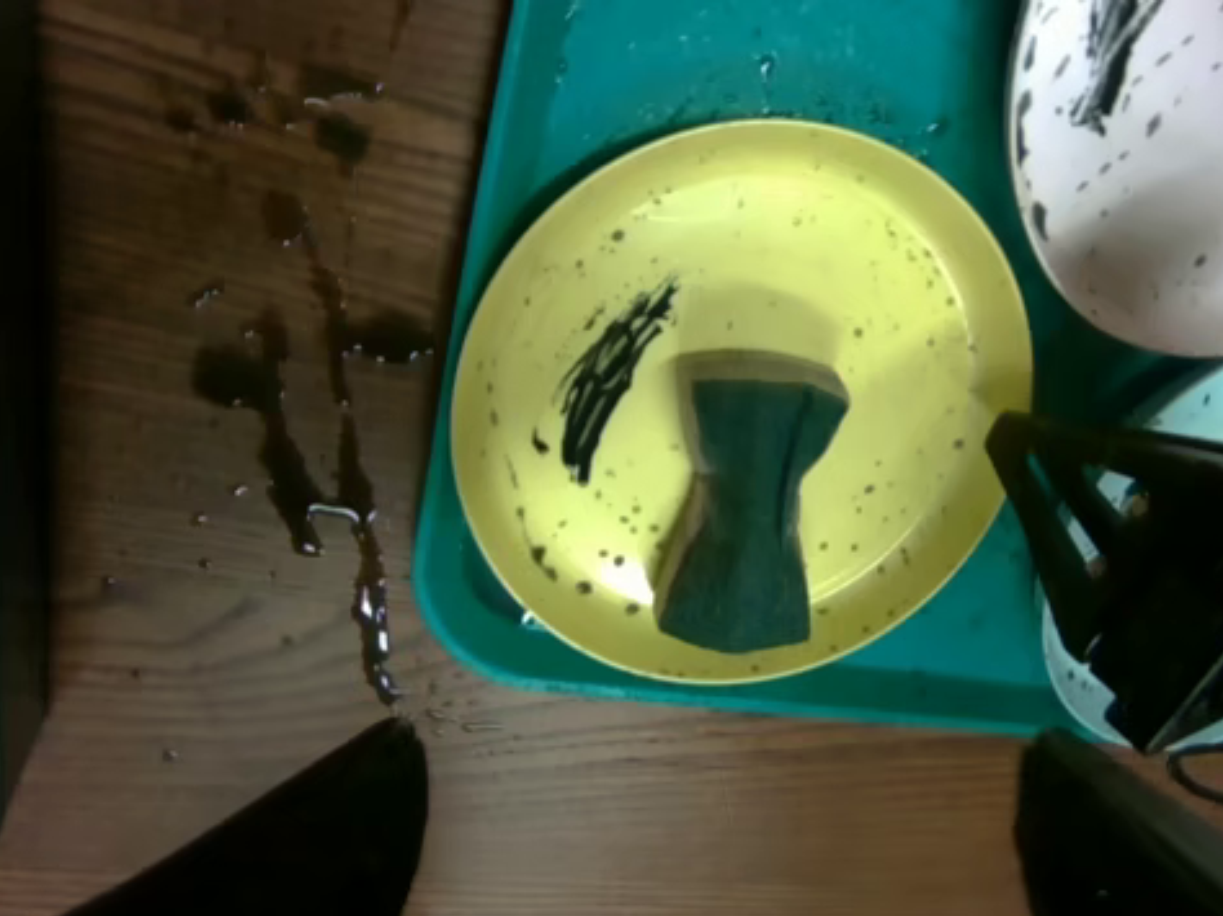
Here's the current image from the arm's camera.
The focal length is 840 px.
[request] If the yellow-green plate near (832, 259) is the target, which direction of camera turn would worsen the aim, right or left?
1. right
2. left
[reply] 2
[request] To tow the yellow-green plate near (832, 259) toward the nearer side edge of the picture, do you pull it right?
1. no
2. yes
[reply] 2
